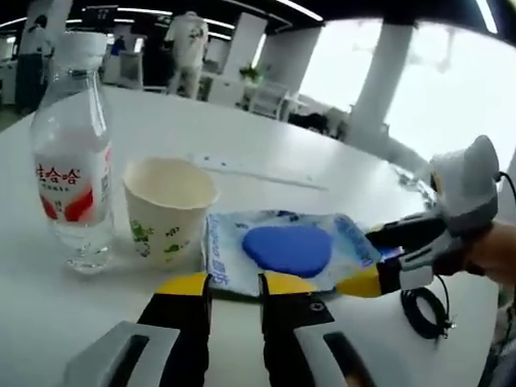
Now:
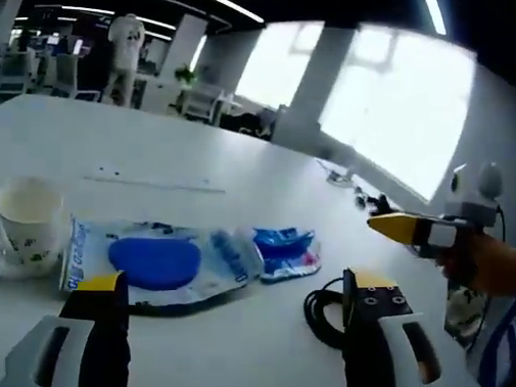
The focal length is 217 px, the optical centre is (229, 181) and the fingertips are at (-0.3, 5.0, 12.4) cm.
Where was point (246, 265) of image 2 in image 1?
[370, 250]
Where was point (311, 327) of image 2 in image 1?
[408, 318]
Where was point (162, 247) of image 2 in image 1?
[295, 234]
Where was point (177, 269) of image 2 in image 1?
[312, 255]
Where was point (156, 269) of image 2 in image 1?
[294, 256]
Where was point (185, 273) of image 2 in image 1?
[320, 259]
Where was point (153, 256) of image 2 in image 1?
[289, 244]
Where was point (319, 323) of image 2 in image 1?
[413, 314]
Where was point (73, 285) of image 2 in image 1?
[217, 280]
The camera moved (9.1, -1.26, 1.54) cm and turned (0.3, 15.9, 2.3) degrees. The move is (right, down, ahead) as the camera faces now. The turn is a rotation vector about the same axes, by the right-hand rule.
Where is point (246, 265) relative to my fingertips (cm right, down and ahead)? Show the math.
Same point in image 1: (370, 250)
Lens distortion: too large to triangulate
Depth ≈ 24.5 cm
Right of the camera ≈ 2.1 cm
Down from the camera ≈ 10.1 cm
From the fingertips = (right, down, depth) - fingertips = (2.1, 10.1, 24.5) - (-0.3, 5.0, 12.4) = (2.4, 5.1, 12.1) cm
Between the fingers? no
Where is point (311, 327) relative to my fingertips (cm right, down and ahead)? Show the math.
Same point in image 1: (408, 318)
Lens distortion: too large to triangulate
Depth ≈ 21.3 cm
Right of the camera ≈ 10.3 cm
Down from the camera ≈ 18.3 cm
From the fingertips = (right, down, depth) - fingertips = (10.3, 18.3, 21.3) - (-0.3, 5.0, 12.4) = (10.6, 13.3, 8.9) cm
Between the fingers? no
